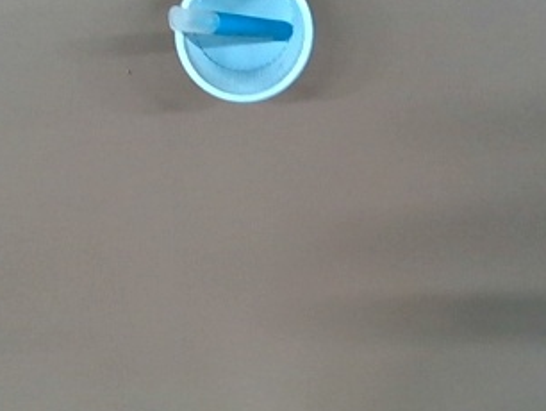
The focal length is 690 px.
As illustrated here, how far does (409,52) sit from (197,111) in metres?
0.176

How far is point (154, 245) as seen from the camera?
1.979 feet

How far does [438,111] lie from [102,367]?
379 mm

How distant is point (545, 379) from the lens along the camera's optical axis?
26.16 inches

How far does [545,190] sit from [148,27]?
1.166ft

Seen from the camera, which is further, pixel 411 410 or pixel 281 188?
pixel 411 410

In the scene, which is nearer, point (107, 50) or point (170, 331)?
point (107, 50)

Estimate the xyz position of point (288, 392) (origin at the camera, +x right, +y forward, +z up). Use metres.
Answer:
(0.013, 0.659, -0.176)

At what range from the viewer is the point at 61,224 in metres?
0.592

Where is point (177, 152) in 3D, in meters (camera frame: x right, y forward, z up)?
(-0.081, 0.576, 0.044)

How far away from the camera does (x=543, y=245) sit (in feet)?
2.030

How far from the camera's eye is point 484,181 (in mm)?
597

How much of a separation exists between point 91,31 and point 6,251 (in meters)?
0.211

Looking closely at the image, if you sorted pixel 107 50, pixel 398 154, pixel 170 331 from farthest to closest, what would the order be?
pixel 170 331 → pixel 398 154 → pixel 107 50

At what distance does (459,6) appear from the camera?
54.7 centimetres

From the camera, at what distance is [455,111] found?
57.5cm

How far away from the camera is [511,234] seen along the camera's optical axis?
61.4 centimetres

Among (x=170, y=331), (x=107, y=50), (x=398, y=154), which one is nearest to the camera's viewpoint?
(x=107, y=50)

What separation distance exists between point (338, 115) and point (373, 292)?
16.4 cm

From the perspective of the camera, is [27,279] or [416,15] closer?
[416,15]

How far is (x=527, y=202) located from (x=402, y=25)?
187mm

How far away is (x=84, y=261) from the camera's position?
1.985 ft

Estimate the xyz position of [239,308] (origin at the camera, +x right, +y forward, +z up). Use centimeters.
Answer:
(-3.1, 62.7, -9.3)
